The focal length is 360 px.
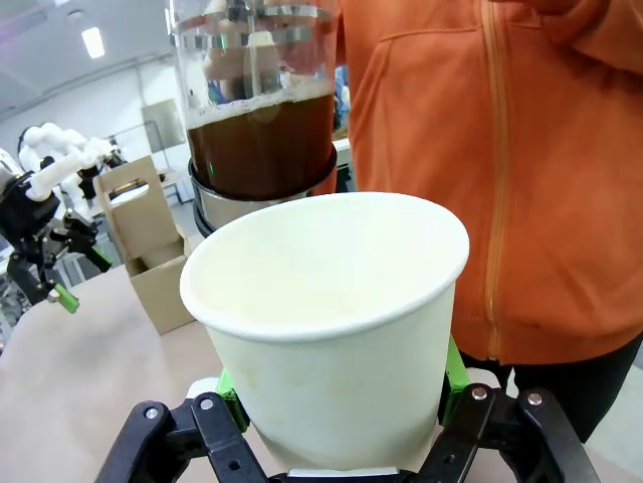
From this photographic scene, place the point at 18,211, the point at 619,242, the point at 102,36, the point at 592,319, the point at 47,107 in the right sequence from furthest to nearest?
the point at 47,107 → the point at 102,36 → the point at 18,211 → the point at 592,319 → the point at 619,242

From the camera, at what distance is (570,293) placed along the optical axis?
229 millimetres

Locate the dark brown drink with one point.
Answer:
[261,145]

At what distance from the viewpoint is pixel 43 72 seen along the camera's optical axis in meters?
3.404

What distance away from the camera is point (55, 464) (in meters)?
0.256

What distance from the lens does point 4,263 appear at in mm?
1690

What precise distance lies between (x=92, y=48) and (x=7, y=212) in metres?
4.617

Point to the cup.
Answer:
(332, 312)

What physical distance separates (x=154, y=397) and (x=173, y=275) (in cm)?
16.2

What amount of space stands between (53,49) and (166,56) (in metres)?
2.816

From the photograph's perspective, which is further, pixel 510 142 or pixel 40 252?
pixel 40 252

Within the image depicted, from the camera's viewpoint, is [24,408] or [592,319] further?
[24,408]

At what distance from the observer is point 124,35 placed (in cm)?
363.2

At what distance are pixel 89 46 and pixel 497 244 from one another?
4.820 m

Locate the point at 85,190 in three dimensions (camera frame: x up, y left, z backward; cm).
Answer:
(48.3, 189.4, -250.4)

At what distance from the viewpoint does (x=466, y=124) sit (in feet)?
0.774

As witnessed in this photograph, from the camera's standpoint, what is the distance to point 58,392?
367 mm

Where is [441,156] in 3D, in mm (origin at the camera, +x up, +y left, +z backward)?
(71, -91, -260)

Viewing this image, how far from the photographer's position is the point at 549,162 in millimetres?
211
